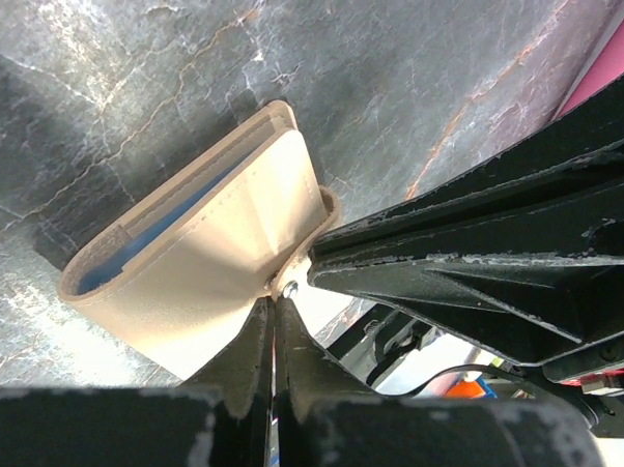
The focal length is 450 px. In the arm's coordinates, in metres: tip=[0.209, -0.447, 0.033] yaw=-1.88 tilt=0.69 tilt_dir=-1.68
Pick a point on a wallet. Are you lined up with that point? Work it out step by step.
Wallet: at (165, 280)
Going straight down, the gripper lands at: (234, 266)
Gap right in the picture ~ -0.032 m
Gap up in the picture ~ 0.030 m (as if seen from straight overhead; perspective puts the point's pixel below the landing spot)
Picture right, in the arm's axes = (cos(yaw), sin(yaw)) = (cos(-1.88), sin(-1.88)) = (-0.304, -0.953)
Picture up, in the arm's axes = (-sin(yaw), cos(yaw)) = (0.953, -0.304)
Move = gap right * picture right + gap up * picture up = -0.032 * (-0.304, -0.953) + 0.030 * (0.953, -0.304) = (0.038, 0.021) m
Target = tip + move = (0.209, -0.447) + (0.038, 0.021) = (0.247, -0.426) m
Length of the move = sqrt(0.038**2 + 0.021**2) = 0.043 m
Lined up (within 0.02 m)? 0.043 >= 0.02, so no
